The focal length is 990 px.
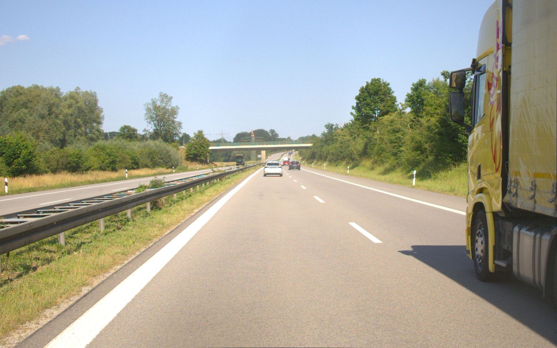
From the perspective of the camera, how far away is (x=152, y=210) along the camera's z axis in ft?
87.1

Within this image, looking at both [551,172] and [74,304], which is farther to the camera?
[74,304]

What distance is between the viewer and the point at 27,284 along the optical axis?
437 inches

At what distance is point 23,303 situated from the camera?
10050 mm

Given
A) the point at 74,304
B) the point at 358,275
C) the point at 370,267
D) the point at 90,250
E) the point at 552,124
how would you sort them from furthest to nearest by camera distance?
the point at 90,250, the point at 370,267, the point at 358,275, the point at 74,304, the point at 552,124

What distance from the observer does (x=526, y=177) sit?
1051 cm

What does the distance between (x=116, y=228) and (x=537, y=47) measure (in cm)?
1190

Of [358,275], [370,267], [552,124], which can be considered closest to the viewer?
[552,124]

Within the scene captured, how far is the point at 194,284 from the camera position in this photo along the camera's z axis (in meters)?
11.9

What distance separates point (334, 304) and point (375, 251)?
621 centimetres

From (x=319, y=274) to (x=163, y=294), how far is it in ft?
9.16

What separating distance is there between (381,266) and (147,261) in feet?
11.3

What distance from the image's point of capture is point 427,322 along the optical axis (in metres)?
9.44

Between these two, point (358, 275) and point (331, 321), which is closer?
point (331, 321)

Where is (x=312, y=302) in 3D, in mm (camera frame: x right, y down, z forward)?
(376, 1396, 10536)

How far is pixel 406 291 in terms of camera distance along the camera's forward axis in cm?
1141

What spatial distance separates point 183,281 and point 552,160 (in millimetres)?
5026

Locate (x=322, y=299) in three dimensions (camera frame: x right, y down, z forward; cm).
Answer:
(50, 139, 1084)

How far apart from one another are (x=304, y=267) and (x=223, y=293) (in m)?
2.84

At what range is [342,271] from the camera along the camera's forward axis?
13.5 m

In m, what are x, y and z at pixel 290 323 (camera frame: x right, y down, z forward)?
(0.13, 1.41, 9.24)

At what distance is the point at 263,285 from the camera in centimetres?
1195

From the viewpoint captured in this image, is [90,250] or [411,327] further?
[90,250]
